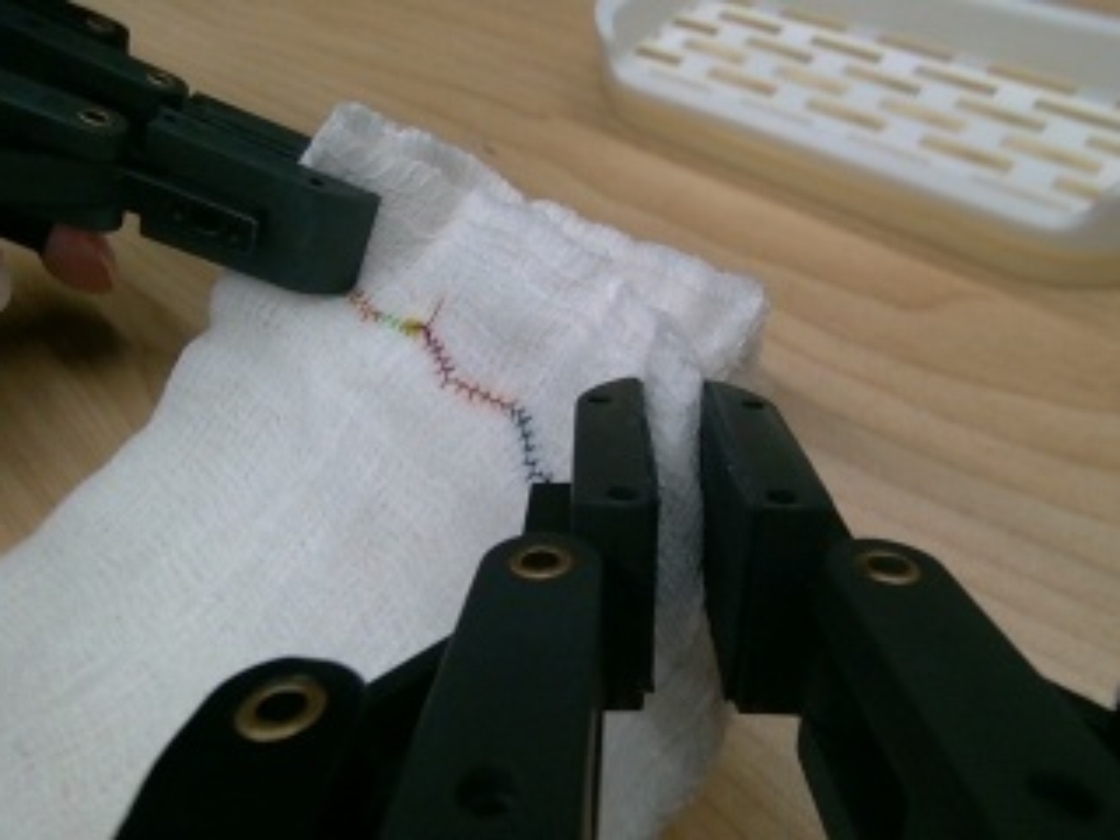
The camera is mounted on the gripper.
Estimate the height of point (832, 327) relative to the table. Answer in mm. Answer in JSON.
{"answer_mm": 0}
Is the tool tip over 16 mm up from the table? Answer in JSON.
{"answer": true}
